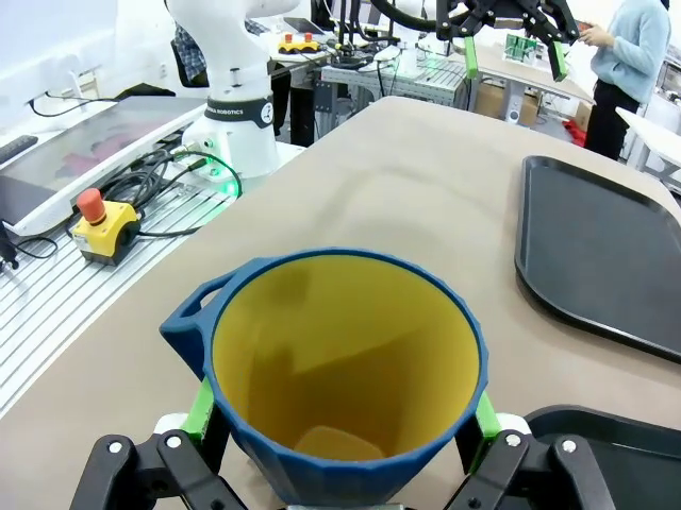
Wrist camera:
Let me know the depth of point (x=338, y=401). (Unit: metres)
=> 0.167
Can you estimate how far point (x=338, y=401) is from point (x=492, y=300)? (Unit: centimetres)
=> 17.3
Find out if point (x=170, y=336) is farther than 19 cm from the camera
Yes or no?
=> no
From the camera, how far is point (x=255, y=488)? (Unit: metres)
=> 0.169
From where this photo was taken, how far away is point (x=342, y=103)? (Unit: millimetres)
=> 2148
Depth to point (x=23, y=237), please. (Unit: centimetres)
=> 49.0
